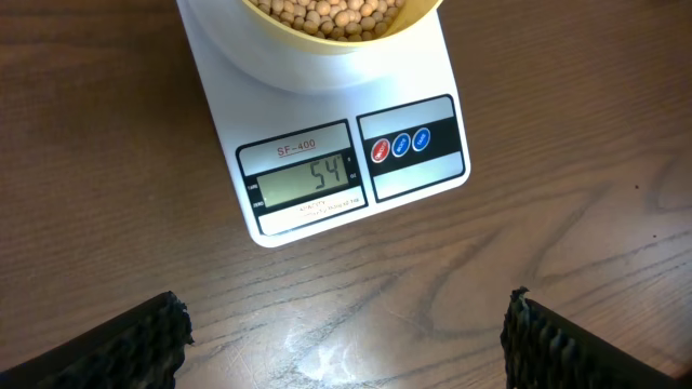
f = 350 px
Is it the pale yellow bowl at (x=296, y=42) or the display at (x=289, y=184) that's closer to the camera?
pale yellow bowl
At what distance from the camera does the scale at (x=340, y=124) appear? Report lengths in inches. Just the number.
8.2
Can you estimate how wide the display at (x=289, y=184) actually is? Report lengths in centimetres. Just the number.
1.8
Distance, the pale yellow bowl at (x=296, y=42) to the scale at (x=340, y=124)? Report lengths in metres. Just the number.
0.065
